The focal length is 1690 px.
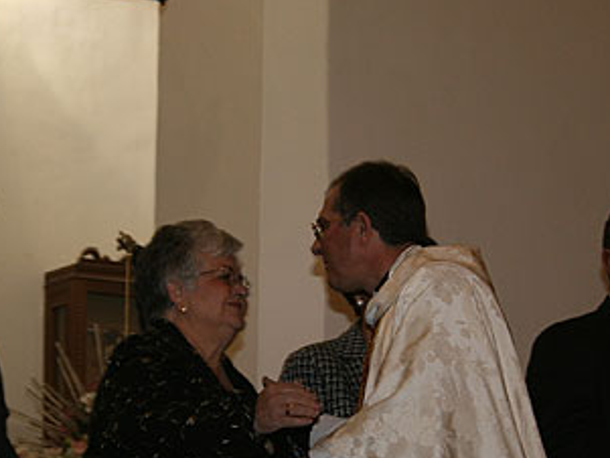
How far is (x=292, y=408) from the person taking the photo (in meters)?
3.62

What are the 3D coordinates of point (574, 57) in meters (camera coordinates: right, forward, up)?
(0.97, 6.16, 0.61)

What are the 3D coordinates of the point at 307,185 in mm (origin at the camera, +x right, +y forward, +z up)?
(6, 5520, 141)

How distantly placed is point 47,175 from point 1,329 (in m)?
1.07

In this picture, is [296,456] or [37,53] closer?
[296,456]

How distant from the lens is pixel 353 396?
428 cm

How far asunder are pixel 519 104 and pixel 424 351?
2.58m

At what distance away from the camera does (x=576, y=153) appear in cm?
610

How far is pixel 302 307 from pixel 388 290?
1698 millimetres

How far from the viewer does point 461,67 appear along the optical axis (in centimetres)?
591

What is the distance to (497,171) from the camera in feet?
19.4

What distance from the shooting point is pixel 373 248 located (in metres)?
3.97

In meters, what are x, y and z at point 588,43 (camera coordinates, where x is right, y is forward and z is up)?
(1.02, 6.20, 0.67)

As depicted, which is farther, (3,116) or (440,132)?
(3,116)

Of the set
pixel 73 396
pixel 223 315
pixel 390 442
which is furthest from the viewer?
pixel 73 396

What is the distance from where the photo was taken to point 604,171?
614 centimetres

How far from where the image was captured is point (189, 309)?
412cm

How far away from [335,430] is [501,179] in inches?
95.0

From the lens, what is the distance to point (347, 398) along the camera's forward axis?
168 inches

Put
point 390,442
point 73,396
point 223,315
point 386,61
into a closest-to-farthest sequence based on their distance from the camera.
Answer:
point 390,442 < point 223,315 < point 386,61 < point 73,396

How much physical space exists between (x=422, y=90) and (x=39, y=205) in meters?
5.07

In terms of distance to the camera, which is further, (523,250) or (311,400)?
(523,250)

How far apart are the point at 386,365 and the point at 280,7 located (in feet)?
7.60
